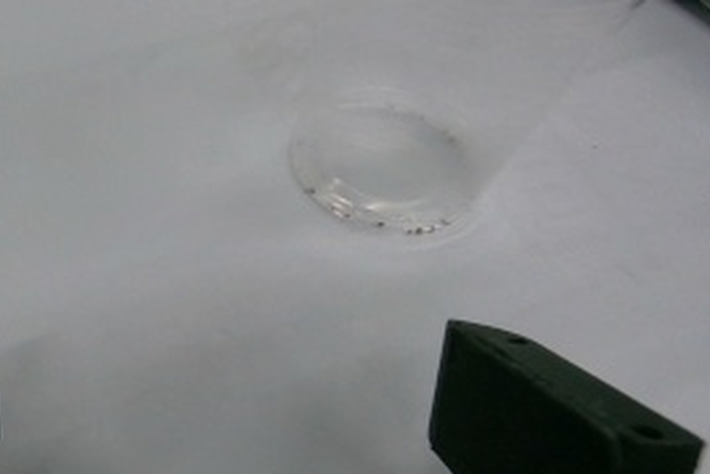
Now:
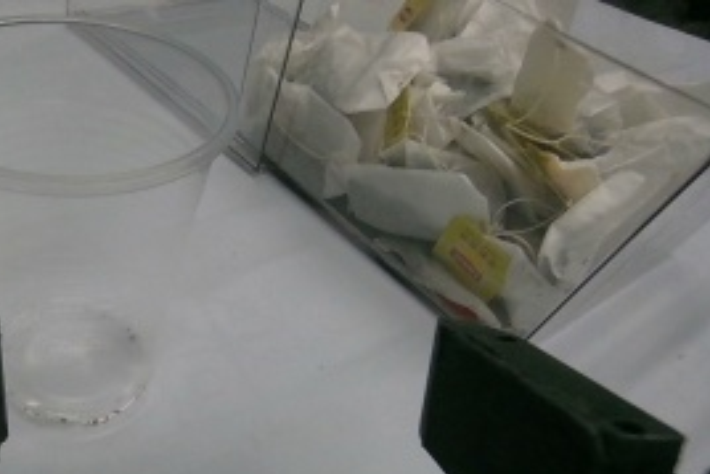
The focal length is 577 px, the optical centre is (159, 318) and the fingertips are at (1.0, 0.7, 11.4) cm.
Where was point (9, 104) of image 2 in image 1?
out of view
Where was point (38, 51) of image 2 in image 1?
out of view
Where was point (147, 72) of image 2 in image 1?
out of view
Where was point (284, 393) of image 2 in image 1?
[662, 221]
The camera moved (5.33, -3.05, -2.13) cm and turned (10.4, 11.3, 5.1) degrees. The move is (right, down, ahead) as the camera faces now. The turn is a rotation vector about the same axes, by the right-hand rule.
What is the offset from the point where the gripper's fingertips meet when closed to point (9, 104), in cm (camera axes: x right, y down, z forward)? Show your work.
In image 1: out of view, so can't triangulate
Estimated depth ≈ 14.2 cm
Right of the camera = (x - centre x) · depth / focal length = (9 - 159) · 14.2 / 577 = -3.7 cm
Down from the camera = (y - centre y) · depth / focal length = (104 - 318) · 14.2 / 577 = -5.3 cm
From the fingertips = (right, down, depth) - fingertips = (-3.7, -5.3, 14.2) - (1.0, 0.7, 11.4) = (-4.7, -6.0, 2.8) cm
Between the fingers? no
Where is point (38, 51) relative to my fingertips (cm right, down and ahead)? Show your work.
In image 1: out of view, so can't triangulate
Estimated depth ≈ 14.0 cm
Right of the camera = (x - centre x) · depth / focal length = (38 - 159) · 14.0 / 577 = -2.9 cm
Down from the camera = (y - centre y) · depth / focal length = (51 - 318) · 14.0 / 577 = -6.5 cm
From the fingertips = (right, down, depth) - fingertips = (-2.9, -6.5, 14.0) - (1.0, 0.7, 11.4) = (-3.9, -7.2, 2.6) cm
Between the fingers? no
